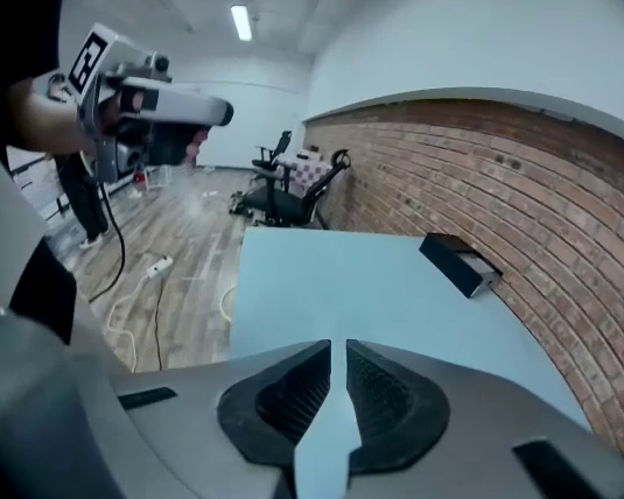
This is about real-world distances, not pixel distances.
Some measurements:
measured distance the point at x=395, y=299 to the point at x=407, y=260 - 200 mm.
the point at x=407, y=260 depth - 516 mm.
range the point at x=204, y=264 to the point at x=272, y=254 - 1249 mm.
